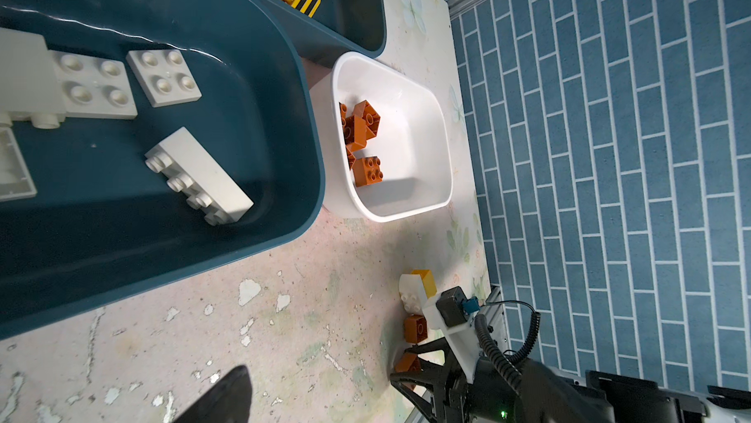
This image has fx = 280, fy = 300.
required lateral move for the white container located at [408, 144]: Right
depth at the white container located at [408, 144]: 45.9 cm
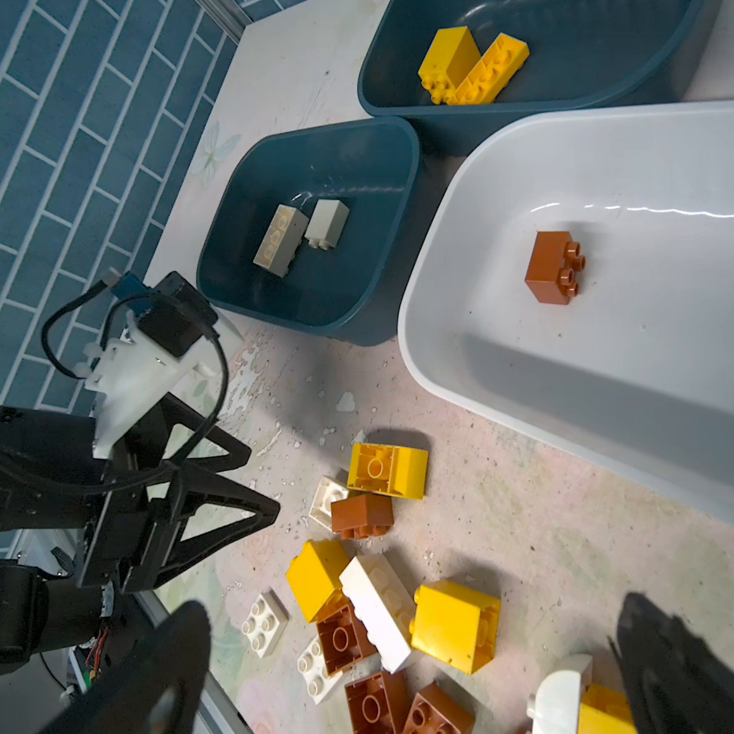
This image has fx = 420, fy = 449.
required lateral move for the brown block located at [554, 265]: Right
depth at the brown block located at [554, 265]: 24.7 cm
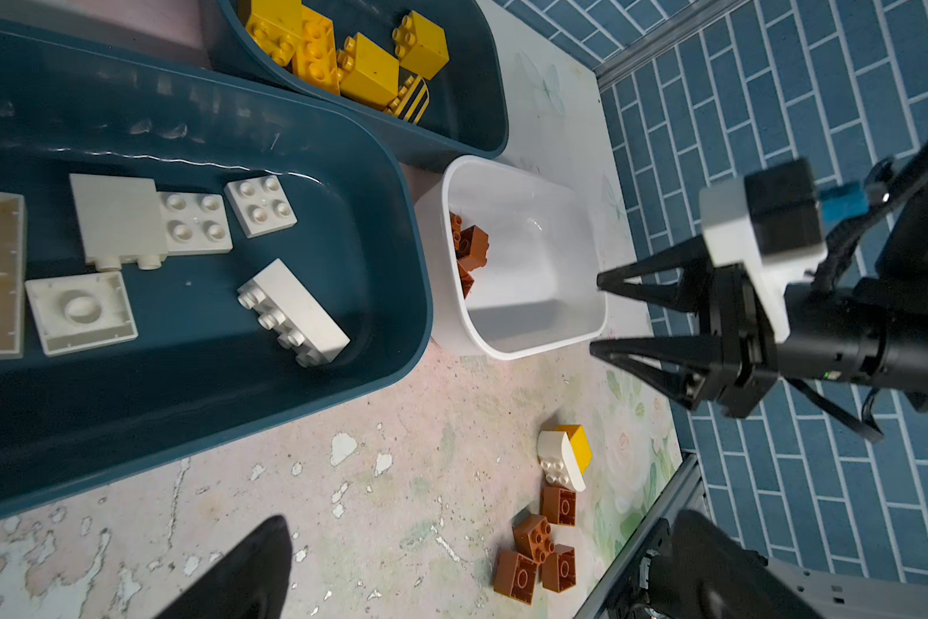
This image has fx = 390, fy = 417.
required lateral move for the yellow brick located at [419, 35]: Left
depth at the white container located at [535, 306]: 46.7 cm
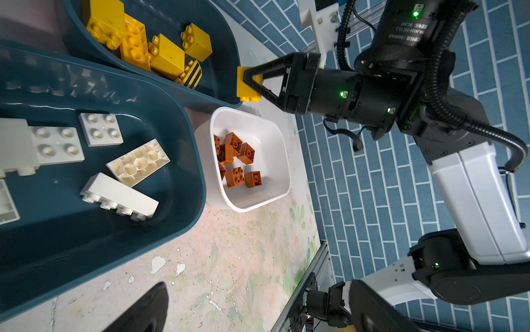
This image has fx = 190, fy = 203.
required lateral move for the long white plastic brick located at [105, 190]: Left
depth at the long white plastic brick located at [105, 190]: 18.5 cm
